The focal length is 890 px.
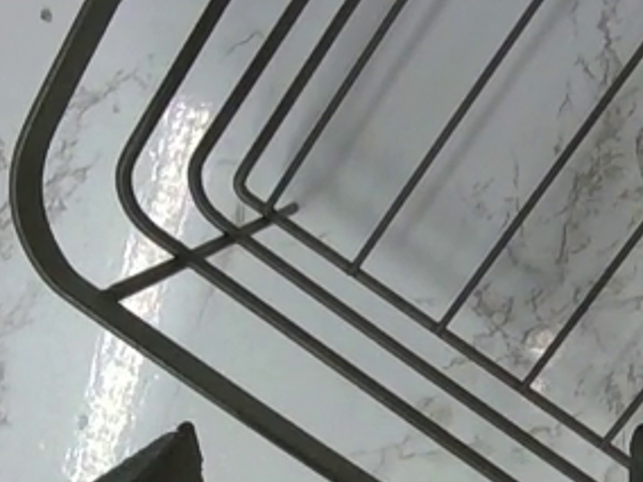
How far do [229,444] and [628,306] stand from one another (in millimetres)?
137

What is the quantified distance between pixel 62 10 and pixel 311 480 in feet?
0.54

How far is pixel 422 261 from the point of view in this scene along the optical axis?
276 mm

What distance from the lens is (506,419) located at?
27.5 cm

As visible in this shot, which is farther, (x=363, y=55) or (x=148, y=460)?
(x=363, y=55)

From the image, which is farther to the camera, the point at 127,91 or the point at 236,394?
the point at 127,91

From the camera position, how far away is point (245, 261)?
28.5 centimetres

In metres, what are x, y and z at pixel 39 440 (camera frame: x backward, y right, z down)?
(-0.305, -0.094, 0.067)

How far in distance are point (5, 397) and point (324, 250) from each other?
12.0 cm

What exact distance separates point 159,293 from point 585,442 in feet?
0.48

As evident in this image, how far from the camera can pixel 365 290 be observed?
280 millimetres

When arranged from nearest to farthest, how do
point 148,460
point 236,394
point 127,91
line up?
point 148,460
point 236,394
point 127,91

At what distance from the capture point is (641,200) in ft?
0.86

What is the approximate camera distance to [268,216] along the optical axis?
277 millimetres

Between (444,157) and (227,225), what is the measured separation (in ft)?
0.23

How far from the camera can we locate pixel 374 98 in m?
0.27

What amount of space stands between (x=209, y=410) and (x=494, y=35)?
5.86 inches

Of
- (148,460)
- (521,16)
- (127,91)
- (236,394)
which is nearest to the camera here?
(148,460)

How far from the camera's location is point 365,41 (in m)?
0.27

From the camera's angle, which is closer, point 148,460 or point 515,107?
point 148,460

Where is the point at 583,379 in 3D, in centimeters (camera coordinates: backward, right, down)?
(-27.1, 8.3, 4.4)

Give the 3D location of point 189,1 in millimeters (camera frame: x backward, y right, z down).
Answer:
(-278, -38, -71)

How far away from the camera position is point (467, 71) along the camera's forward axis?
0.873ft
